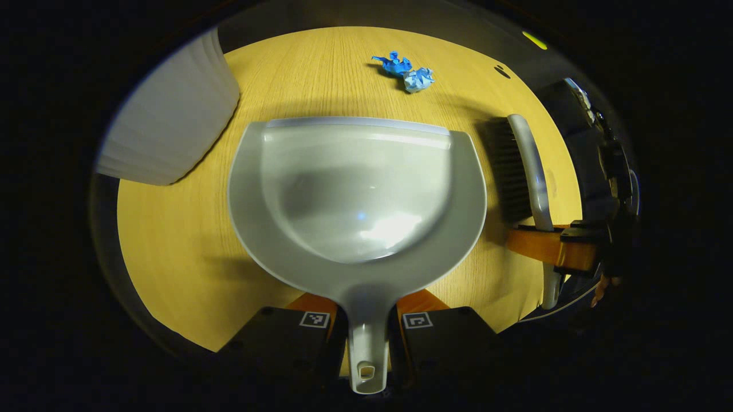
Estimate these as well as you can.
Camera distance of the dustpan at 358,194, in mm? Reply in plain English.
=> Looking through the camera, the dustpan at 358,194 is about 156 millimetres away.
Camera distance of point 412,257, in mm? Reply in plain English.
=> Looking through the camera, point 412,257 is about 139 millimetres away.
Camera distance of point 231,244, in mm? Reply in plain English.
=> Looking through the camera, point 231,244 is about 148 millimetres away.
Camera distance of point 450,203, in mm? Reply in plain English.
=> Looking through the camera, point 450,203 is about 156 millimetres away.
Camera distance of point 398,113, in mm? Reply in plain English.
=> Looking through the camera, point 398,113 is about 184 millimetres away.
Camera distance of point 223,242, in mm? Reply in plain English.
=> Looking through the camera, point 223,242 is about 146 millimetres away.
